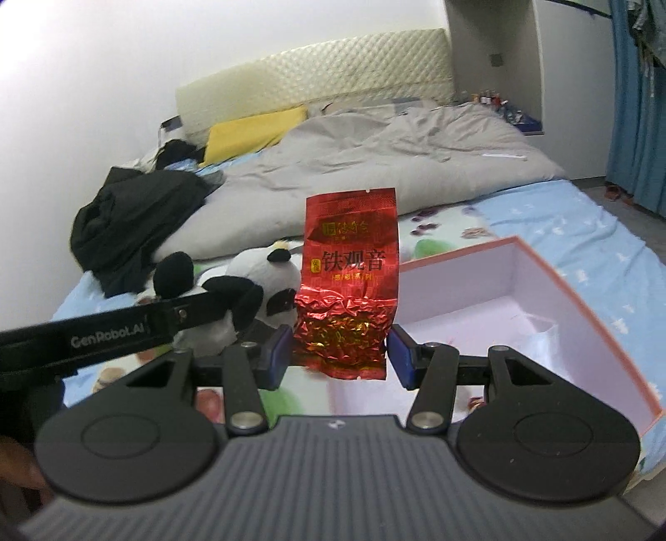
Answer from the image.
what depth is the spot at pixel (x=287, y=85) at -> I'd say 1.718 m.
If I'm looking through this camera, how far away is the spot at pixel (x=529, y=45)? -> Around 1.232 m.
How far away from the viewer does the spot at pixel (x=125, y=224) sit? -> Looks like 0.728 m.
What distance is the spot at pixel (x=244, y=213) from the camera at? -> It's 0.791 m away.
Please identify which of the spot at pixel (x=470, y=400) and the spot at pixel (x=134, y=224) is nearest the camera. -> Pretty sure it's the spot at pixel (x=470, y=400).
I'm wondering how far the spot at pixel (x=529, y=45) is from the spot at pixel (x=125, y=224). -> Somewhere around 2.152 m.
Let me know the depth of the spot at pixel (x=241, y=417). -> 0.058 m.
